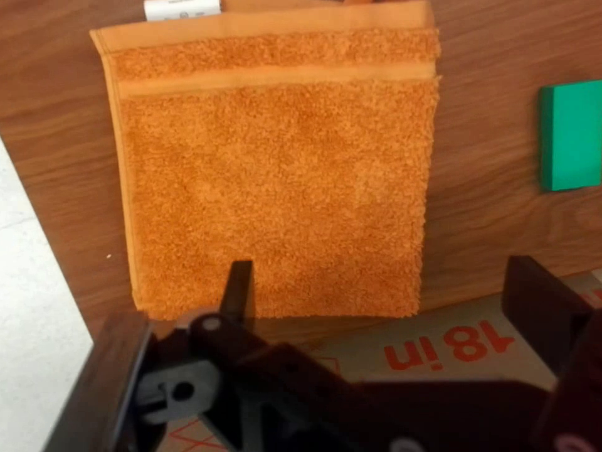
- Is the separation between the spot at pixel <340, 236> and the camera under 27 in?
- yes
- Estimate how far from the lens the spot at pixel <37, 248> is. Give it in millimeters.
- ~1112 mm
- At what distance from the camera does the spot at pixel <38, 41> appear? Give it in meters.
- ~0.264 m
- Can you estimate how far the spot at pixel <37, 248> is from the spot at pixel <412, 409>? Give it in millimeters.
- ~1217 mm
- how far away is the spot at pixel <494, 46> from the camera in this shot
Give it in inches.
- ~10.4 in
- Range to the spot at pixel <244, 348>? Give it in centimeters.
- ~10.5 cm
